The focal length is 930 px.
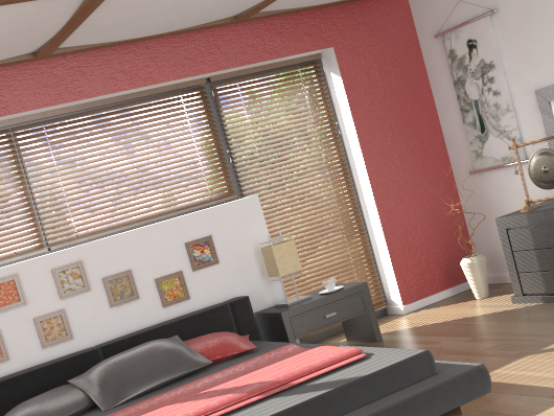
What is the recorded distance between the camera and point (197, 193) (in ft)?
21.7

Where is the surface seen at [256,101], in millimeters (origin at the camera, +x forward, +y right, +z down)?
(6912, -149, -777)

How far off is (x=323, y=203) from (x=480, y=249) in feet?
4.47

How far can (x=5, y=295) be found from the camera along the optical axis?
566cm

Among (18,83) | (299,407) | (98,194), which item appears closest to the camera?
(299,407)

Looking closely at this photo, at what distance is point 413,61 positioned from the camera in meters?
7.40

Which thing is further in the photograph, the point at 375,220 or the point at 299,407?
the point at 375,220

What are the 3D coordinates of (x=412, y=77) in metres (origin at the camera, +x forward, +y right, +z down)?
(7.38, 1.07, -1.02)

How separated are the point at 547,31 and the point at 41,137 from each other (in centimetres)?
344

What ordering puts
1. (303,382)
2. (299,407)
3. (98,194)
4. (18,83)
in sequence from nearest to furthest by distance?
(299,407)
(303,382)
(18,83)
(98,194)

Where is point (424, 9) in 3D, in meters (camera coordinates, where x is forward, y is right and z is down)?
(7.29, 1.15, -1.53)

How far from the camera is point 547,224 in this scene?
5.95 metres

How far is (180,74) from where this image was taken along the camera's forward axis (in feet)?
21.2

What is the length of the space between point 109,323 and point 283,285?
1203 millimetres

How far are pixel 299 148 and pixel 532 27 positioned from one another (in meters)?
1.87

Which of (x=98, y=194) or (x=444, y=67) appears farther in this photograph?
(x=444, y=67)

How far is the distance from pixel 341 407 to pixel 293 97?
348 cm

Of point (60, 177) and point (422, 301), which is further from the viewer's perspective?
point (422, 301)

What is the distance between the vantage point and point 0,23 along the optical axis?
459cm

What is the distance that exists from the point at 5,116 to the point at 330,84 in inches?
99.0

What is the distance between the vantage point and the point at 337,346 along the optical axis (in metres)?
4.73

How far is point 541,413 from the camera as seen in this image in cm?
389

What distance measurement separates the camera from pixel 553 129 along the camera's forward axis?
641 centimetres
